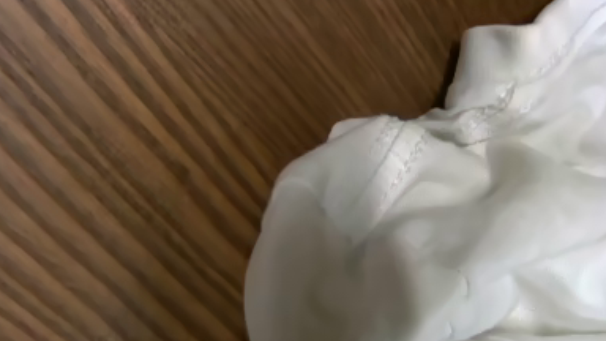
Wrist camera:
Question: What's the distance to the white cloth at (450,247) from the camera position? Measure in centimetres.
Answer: 14.3 centimetres

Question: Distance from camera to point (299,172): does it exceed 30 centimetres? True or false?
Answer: False

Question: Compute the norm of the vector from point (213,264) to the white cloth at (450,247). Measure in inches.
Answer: 2.6 inches

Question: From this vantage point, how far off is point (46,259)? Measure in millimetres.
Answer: 127 millimetres

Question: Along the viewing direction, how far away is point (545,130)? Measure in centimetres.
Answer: 15.1 centimetres

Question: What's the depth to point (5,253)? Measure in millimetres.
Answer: 123 millimetres

